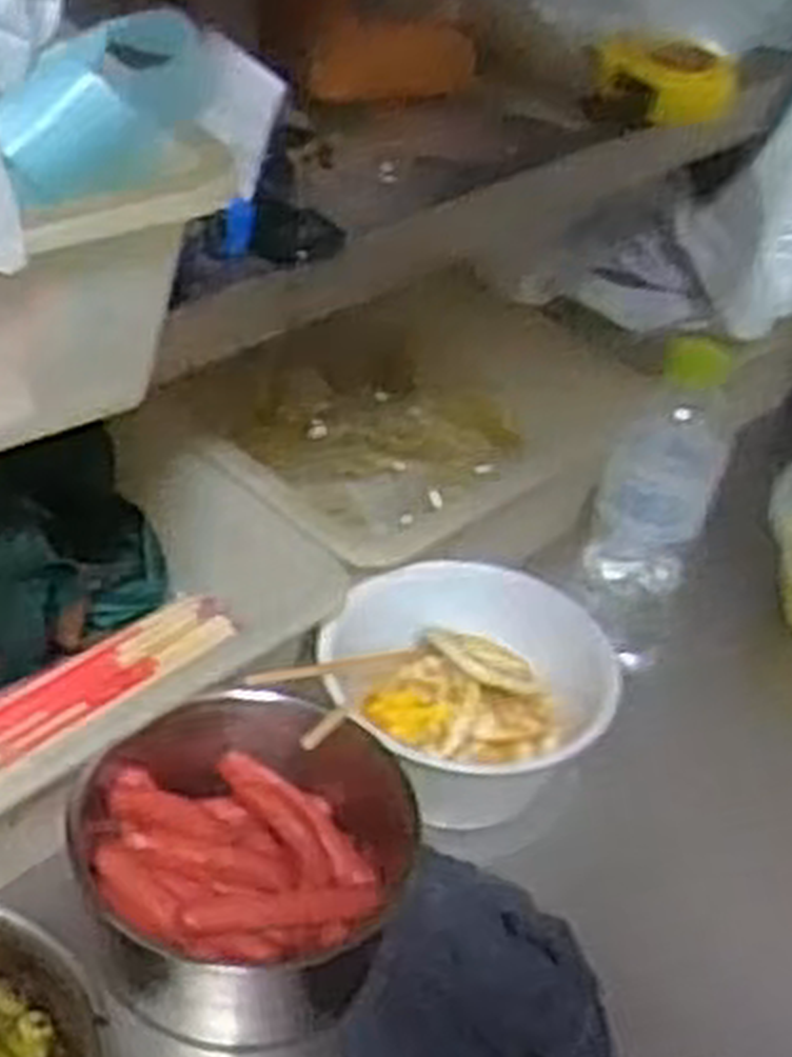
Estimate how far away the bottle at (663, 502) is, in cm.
88.1
